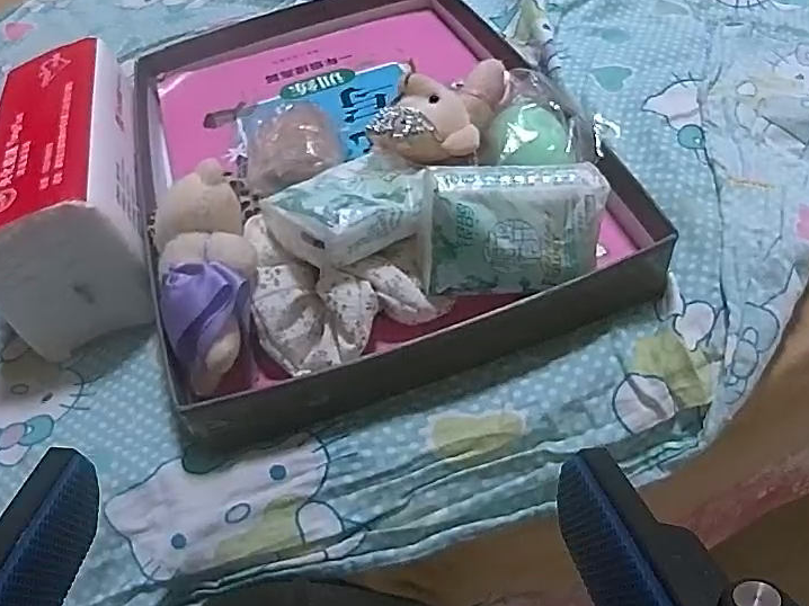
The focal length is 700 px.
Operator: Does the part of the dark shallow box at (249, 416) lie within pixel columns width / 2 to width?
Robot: No
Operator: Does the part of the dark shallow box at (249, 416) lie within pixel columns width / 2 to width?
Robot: No
